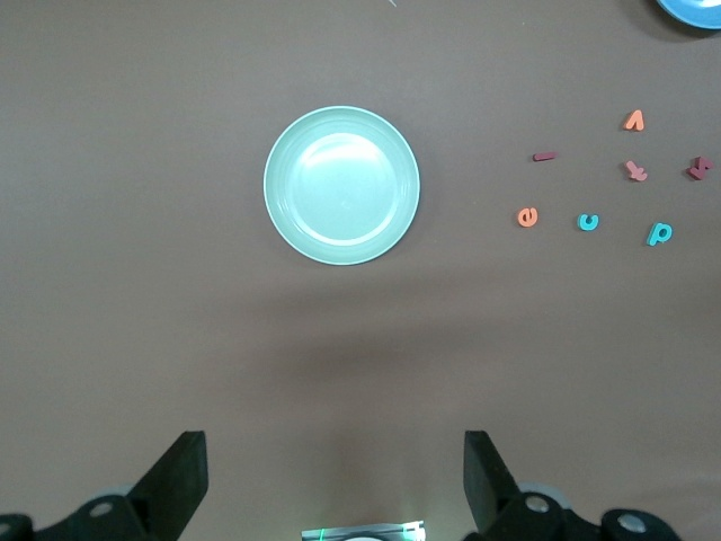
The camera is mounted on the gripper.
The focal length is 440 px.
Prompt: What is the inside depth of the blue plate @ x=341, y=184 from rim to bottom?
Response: Approximately 1.9 cm

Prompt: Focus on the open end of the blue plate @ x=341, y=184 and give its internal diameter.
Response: Approximately 18.5 cm

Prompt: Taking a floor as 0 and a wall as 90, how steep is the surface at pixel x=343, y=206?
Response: Approximately 1 deg

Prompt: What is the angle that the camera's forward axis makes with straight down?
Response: Approximately 11 deg

